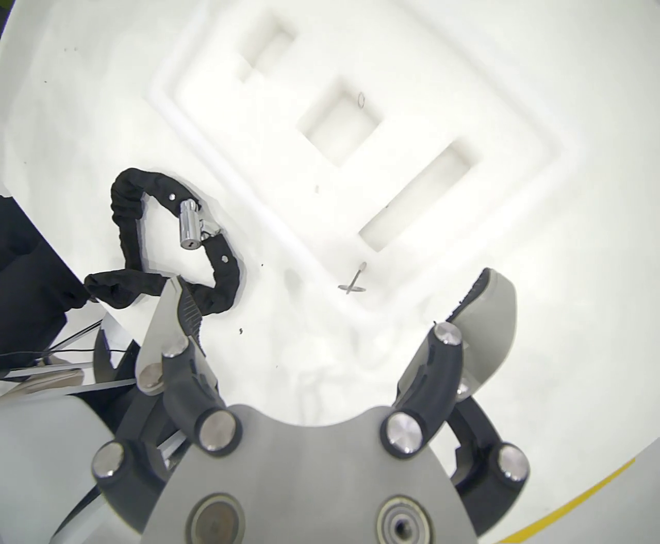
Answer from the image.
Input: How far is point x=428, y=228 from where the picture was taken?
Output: 0.183 m.
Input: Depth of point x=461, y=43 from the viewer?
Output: 0.159 m.
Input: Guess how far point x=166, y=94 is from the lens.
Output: 0.212 m.
